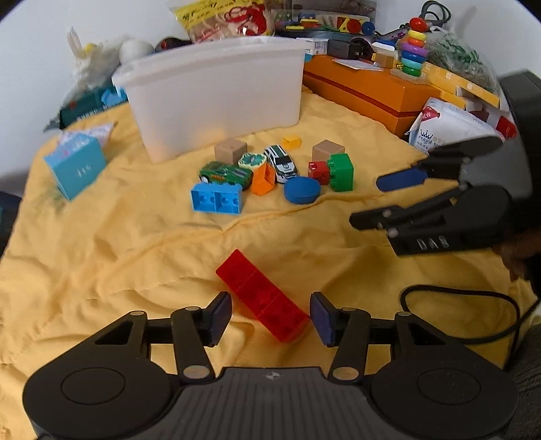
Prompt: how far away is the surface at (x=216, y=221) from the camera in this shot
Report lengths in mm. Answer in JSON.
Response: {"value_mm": 241}

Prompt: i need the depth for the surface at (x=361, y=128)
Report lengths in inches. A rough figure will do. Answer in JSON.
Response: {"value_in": 14}

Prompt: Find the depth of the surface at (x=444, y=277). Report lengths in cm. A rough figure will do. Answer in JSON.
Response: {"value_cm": 19}

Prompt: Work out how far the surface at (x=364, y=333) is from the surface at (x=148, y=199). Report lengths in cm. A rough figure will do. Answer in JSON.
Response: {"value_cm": 25}

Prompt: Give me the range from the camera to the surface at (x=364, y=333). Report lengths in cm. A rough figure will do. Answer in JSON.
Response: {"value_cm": 8}

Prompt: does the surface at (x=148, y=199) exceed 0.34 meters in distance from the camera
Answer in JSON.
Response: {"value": false}

